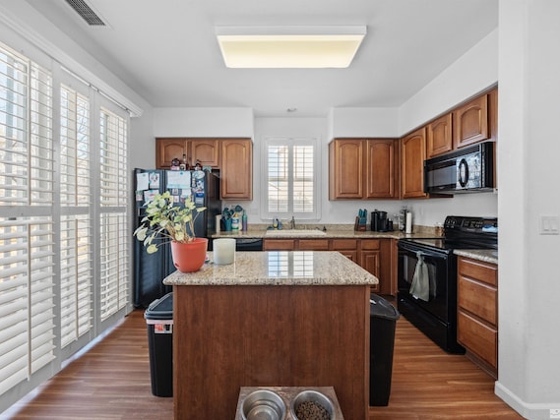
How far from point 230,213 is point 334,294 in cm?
297

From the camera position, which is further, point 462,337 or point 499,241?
point 462,337

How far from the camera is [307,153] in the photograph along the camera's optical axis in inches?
177

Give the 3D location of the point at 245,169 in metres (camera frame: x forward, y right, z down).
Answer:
(4.06, -0.48, -0.56)

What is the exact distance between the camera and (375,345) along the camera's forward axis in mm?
1752

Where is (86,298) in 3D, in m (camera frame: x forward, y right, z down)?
(2.45, -1.65, 0.75)

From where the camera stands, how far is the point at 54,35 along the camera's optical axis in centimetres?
212

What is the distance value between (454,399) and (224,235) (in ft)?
8.91

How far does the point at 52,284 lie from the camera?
6.51ft

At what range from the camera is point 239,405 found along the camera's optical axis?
1.24 metres

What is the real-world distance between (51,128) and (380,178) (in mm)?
3634

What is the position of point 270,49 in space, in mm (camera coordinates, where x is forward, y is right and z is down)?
(2456, -85, -1350)

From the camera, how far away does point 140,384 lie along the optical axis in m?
2.02

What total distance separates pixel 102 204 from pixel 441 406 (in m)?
3.11

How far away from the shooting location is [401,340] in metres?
2.72

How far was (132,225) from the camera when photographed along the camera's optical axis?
10.9ft

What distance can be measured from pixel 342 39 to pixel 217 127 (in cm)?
222

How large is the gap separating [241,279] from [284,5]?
6.12 feet

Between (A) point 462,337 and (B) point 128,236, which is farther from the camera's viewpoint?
(B) point 128,236

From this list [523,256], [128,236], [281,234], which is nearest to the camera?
[523,256]

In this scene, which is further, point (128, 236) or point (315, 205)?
point (315, 205)

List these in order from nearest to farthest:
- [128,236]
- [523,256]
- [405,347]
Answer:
[523,256] → [405,347] → [128,236]

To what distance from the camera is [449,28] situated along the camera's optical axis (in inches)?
89.6
